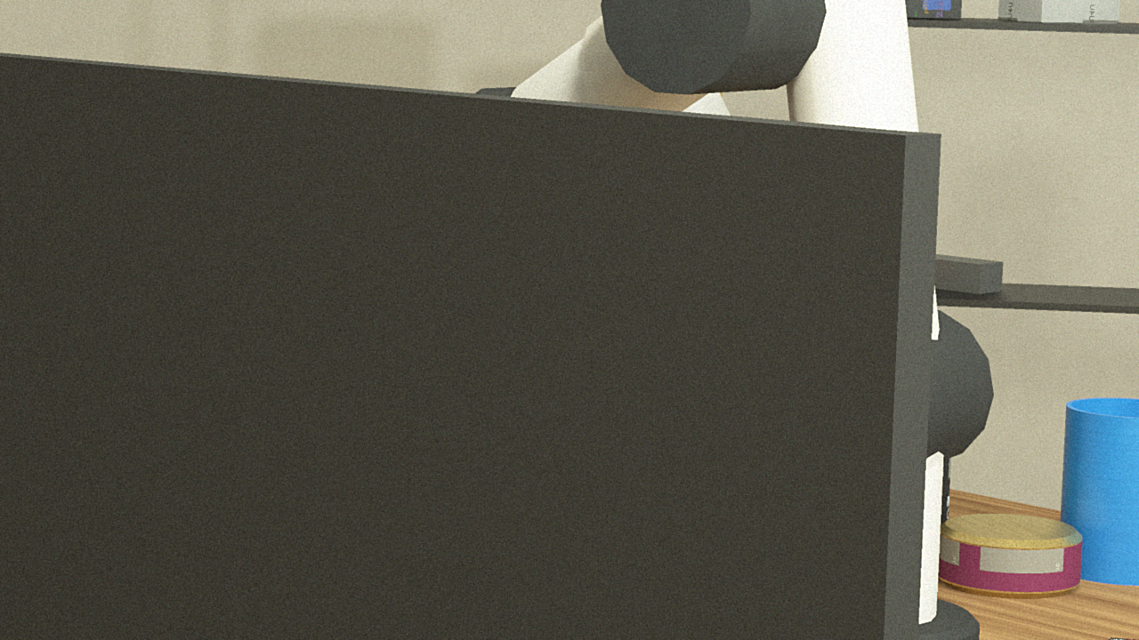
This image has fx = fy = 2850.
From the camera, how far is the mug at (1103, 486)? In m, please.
1.70 m or so.

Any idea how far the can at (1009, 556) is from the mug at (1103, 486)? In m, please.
That's roughly 0.09 m.

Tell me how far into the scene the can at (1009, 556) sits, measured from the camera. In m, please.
Close to 1.65 m.

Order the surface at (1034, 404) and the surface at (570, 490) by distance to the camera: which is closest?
The surface at (570, 490), it seems.

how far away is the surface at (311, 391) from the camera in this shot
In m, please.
About 1.26 m from the camera.

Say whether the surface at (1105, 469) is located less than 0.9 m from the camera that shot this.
No

